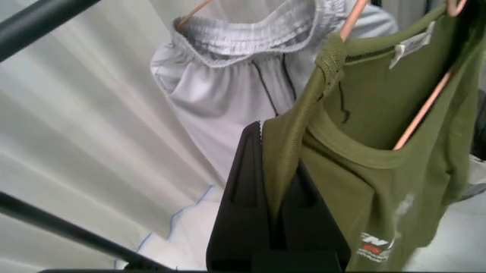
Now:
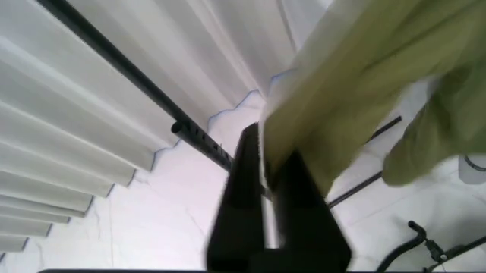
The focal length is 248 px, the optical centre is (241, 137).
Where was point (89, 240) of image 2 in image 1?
out of view
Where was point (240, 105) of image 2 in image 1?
[202, 200]
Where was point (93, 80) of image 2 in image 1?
[47, 201]
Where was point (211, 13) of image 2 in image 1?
[165, 128]
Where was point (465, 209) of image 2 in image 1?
out of view
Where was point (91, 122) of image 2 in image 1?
[42, 243]
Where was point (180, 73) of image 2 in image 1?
[139, 180]
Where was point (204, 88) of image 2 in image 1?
[164, 190]
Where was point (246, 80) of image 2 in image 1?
[204, 177]
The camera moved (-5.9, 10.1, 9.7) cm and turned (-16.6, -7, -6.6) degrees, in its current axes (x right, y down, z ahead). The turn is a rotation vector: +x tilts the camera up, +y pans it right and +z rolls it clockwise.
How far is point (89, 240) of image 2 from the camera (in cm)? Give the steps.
Same point in image 1: out of view, so can't triangulate
Estimated depth ≈ 138.4 cm
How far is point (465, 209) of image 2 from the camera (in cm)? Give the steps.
Same point in image 1: out of view, so can't triangulate
Estimated depth ≈ 80.5 cm
